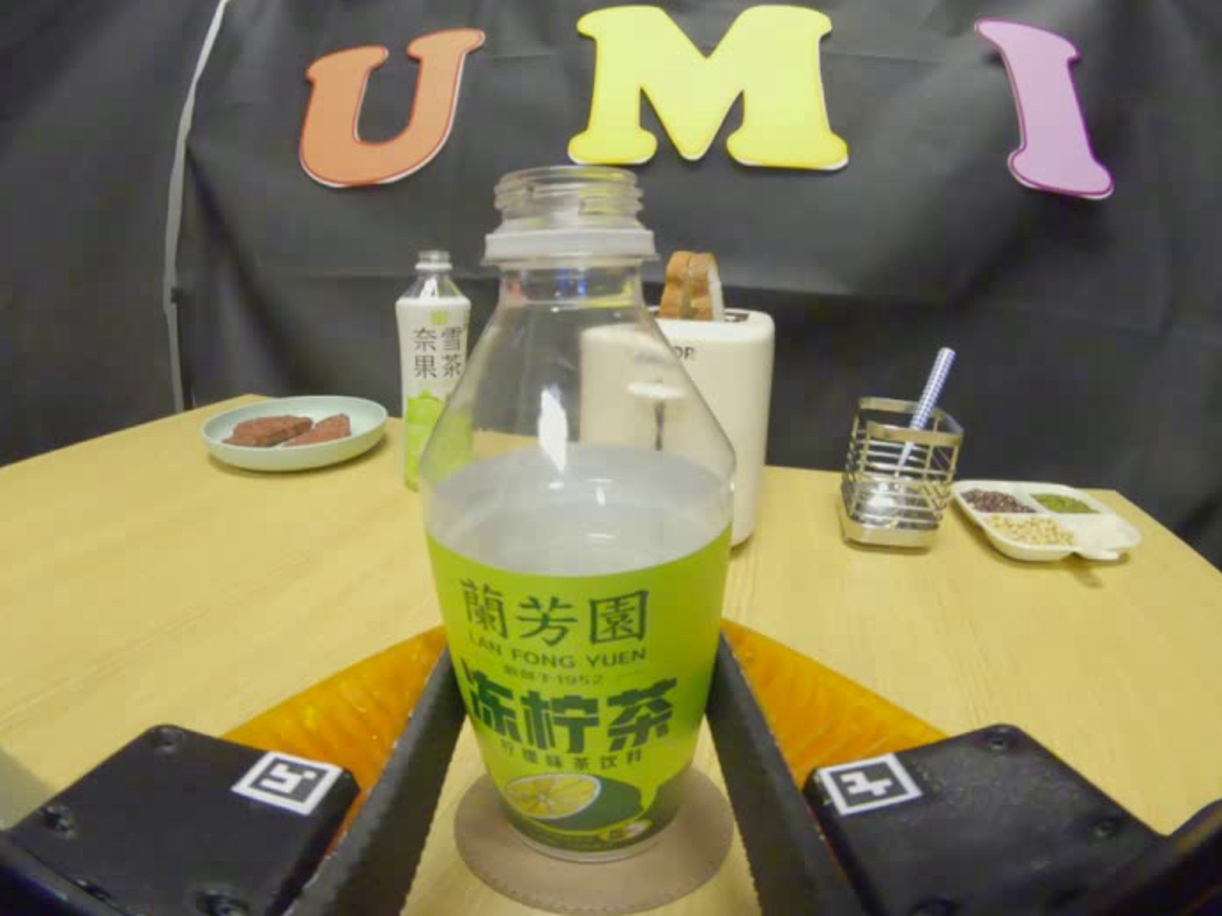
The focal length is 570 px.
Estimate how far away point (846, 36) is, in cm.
48.9
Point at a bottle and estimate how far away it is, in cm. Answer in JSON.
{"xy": [582, 458], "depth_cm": 9.1}
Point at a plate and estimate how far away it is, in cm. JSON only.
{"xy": [306, 405], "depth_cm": 64.2}
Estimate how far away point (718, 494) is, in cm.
9.8
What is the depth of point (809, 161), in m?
0.542
